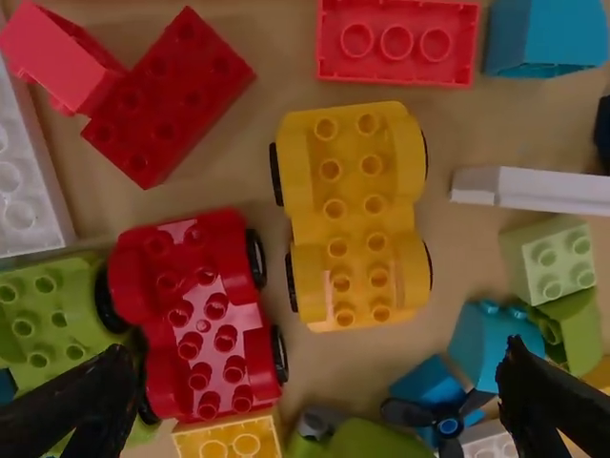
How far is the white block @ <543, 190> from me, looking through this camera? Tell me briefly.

In this image, the depth of the white block @ <543, 190> is roughly 13.9 cm.

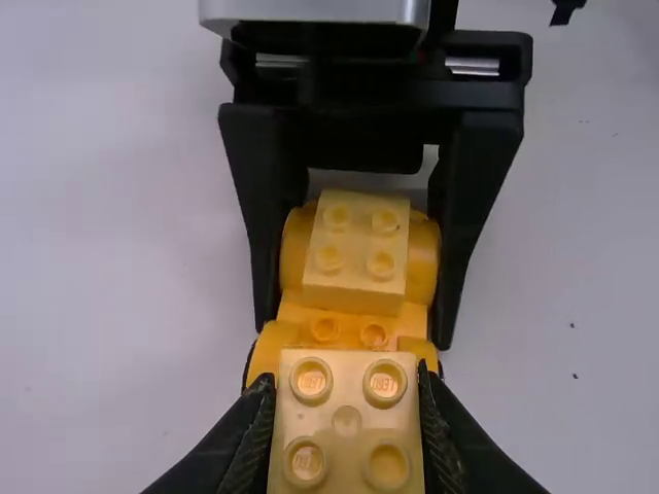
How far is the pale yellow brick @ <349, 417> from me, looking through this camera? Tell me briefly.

In this image, the depth of the pale yellow brick @ <349, 417> is roughly 8.8 cm.

